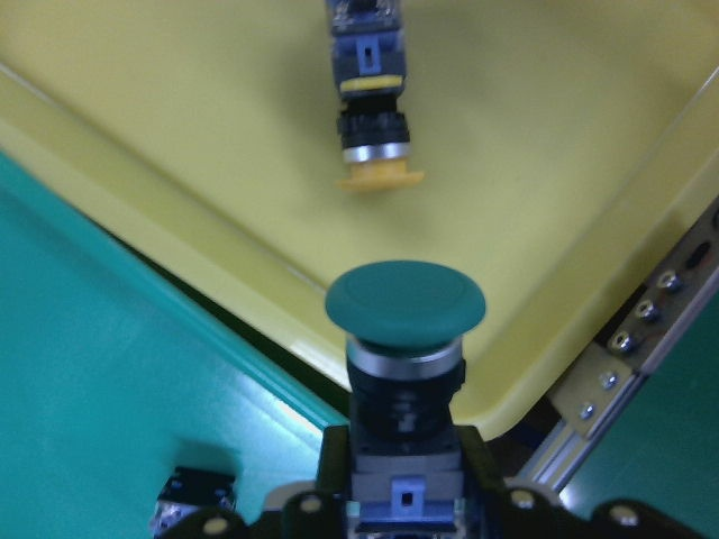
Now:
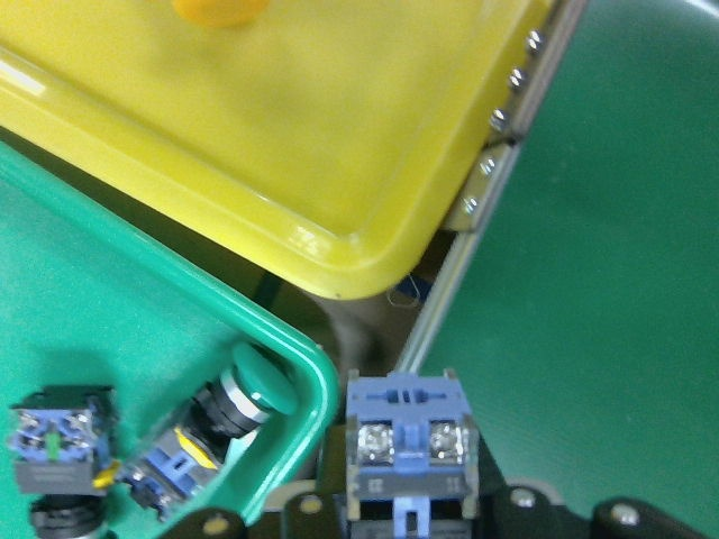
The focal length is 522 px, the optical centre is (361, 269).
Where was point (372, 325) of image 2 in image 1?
hidden
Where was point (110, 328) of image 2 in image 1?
[236, 428]
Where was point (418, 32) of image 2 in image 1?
[547, 203]
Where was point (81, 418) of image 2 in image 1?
hidden
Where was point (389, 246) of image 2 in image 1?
[498, 407]
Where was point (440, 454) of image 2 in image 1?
moved
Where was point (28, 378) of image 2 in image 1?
[162, 459]
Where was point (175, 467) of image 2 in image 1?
out of view
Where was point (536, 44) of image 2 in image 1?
[672, 284]
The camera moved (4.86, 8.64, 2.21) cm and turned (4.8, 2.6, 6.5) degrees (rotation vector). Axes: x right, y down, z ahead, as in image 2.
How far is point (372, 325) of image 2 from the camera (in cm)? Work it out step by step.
In image 1: hidden, so can't triangulate
Depth ≈ 25.3 cm
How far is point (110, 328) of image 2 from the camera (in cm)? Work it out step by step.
In image 1: (236, 428)
Lens distortion: small
Without the rotation = (236, 428) rotated by (-4.8, -2.6, -6.5) degrees = (229, 495)
Shift in y = 495 - 328 = 167 px
Pixels from centre = 495 - 269 = 226 px
Depth = (focal length × move down - pixels from centre × move ahead) / shift = (522 × 8.64 - 226 × 2.21) / 167 = (4510.08 - 499.46) / 167 = 4010.62 / 167 = 24.0 cm
